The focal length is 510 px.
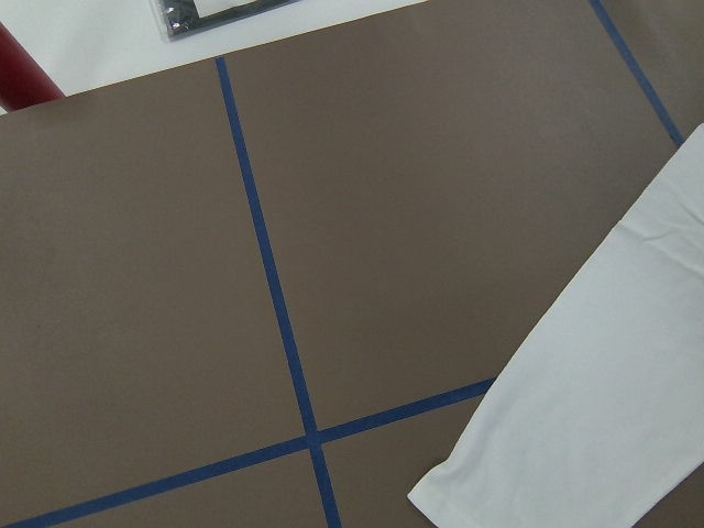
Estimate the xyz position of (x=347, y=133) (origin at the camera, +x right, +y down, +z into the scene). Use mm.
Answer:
(-5, -130, 499)

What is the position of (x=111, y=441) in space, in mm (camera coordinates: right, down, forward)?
(-195, 142, 414)

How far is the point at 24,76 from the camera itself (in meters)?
0.553

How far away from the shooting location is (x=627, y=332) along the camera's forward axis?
42.3 centimetres

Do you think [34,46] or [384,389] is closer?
[384,389]

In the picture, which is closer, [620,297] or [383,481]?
[383,481]

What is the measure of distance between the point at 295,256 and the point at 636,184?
31.9 cm

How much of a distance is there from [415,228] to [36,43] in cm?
59.2

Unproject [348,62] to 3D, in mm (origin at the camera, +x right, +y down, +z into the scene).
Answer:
(-5, -211, 527)

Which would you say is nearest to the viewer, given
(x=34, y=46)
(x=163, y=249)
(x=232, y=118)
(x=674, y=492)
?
(x=674, y=492)

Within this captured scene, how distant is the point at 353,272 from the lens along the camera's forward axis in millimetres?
452

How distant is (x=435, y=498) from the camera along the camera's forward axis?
389mm

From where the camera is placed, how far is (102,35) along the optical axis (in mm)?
682

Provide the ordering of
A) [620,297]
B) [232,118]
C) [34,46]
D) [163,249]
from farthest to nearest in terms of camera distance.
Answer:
1. [34,46]
2. [232,118]
3. [163,249]
4. [620,297]

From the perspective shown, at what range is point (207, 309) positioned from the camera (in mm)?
447

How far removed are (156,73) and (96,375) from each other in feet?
1.020

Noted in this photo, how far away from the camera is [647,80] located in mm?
505

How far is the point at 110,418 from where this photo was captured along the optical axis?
42.0cm

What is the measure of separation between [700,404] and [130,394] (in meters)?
0.460

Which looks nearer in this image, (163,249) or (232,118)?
(163,249)

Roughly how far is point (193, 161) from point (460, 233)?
0.264 m

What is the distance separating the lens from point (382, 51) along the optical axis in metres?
0.530

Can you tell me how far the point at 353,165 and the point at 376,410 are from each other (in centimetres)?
22.6
